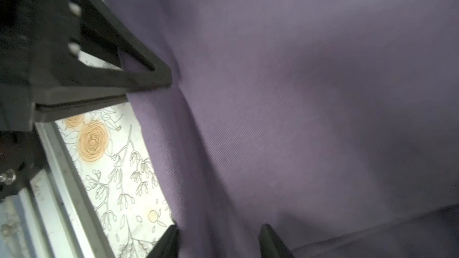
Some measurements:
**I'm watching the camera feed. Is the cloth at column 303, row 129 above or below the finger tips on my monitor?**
above

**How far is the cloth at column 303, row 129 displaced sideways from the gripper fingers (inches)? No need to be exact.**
right 2

